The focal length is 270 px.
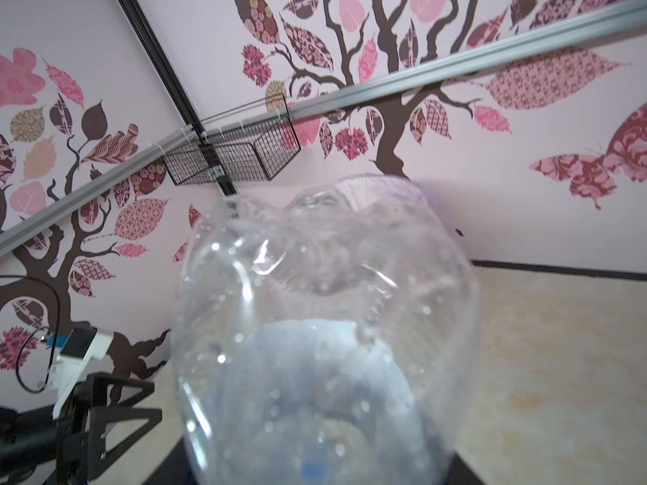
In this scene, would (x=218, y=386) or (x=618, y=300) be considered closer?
(x=218, y=386)

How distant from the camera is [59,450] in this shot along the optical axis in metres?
0.288

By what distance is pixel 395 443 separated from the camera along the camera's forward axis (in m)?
0.081

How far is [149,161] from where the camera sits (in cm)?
69.7

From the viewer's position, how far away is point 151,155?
0.700 meters

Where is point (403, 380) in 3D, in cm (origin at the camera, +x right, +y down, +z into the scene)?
(11.9, 19.5, 42.6)

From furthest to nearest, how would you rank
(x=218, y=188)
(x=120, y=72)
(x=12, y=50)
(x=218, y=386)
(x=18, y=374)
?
(x=218, y=188) > (x=120, y=72) > (x=18, y=374) > (x=12, y=50) > (x=218, y=386)

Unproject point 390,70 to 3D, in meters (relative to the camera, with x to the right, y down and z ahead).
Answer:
(0.128, -0.314, 0.520)

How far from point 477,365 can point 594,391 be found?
0.145 metres

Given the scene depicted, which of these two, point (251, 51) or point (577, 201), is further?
point (251, 51)

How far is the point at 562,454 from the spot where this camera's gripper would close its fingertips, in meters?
0.486

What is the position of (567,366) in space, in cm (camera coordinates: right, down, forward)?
(38.5, 18.3, 45.9)

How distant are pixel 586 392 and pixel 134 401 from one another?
26.41 inches

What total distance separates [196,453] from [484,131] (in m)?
0.624

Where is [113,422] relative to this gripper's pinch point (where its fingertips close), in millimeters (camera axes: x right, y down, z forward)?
(-237, 148, 213)

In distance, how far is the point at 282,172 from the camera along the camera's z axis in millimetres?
804

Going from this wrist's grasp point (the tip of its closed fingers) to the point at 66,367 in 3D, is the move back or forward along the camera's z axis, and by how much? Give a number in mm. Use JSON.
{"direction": "forward", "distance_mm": 216}

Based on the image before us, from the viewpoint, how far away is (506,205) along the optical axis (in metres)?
0.594

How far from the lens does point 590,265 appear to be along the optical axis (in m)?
0.586

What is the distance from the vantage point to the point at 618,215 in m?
0.522

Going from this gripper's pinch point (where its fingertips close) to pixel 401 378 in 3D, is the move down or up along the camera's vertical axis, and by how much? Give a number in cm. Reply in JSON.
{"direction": "down", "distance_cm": 13.9}

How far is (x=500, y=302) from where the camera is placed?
570mm

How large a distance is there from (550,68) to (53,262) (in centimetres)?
100.8

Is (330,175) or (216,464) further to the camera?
(330,175)

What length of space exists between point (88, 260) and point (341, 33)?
737 mm

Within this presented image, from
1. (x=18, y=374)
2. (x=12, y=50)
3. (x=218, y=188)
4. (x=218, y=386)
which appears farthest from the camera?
(x=218, y=188)

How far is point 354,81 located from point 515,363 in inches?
22.59
